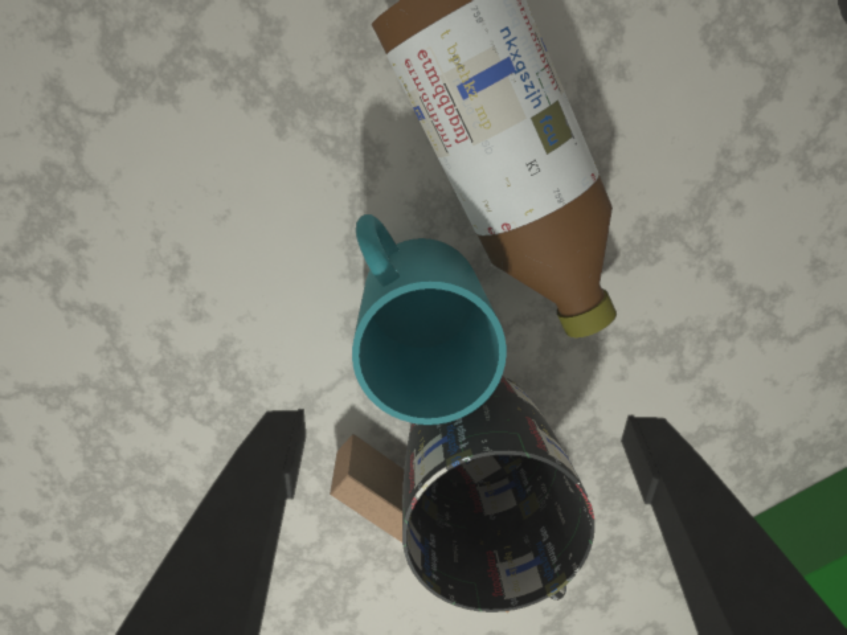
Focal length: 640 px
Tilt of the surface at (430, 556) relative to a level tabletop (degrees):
89°
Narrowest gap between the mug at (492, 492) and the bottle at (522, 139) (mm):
45 millimeters
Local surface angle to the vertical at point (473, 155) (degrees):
54°
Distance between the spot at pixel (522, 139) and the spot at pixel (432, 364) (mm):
135 millimeters
